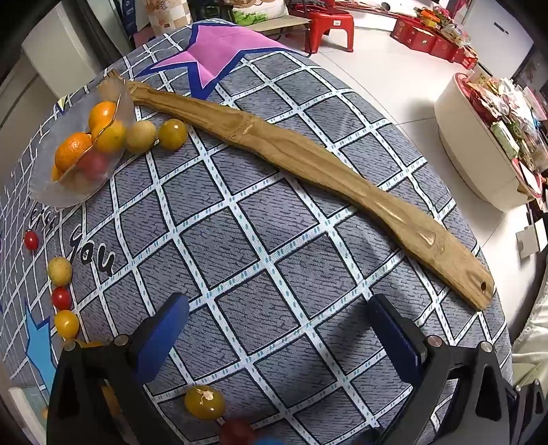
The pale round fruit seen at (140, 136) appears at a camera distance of 126 mm.
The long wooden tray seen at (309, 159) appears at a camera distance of 126 mm.
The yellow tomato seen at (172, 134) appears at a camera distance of 130 mm.
